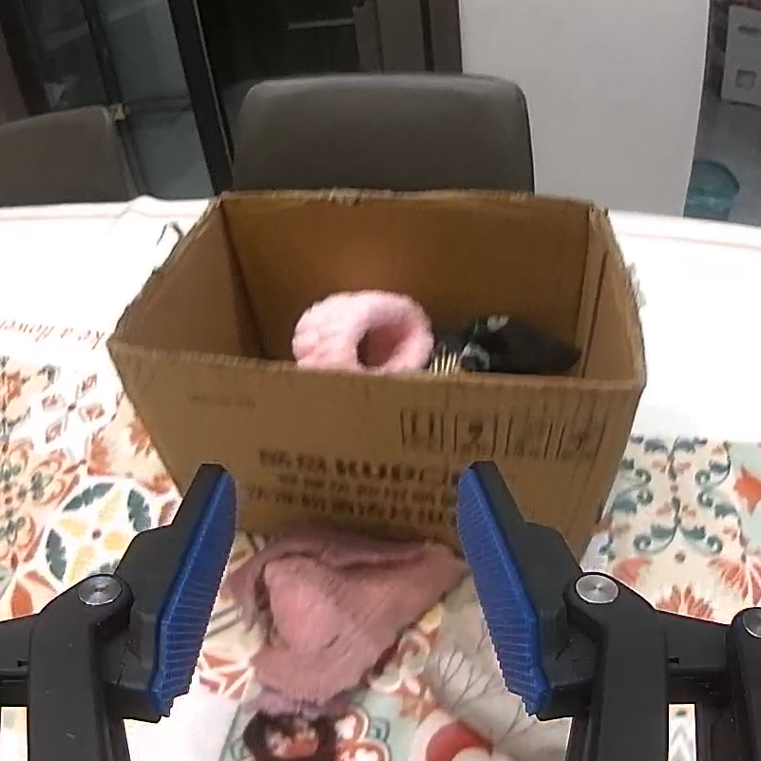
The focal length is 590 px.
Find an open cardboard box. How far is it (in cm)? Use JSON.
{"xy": [385, 430], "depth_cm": 23.8}
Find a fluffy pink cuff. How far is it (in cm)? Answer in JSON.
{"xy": [361, 332], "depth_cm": 32.6}
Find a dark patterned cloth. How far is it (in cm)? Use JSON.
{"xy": [513, 347], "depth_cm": 35.3}
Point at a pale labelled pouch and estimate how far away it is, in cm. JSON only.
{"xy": [480, 687], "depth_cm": 22.7}
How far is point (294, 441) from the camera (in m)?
0.258
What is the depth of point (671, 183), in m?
1.317
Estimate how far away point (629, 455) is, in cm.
34.8
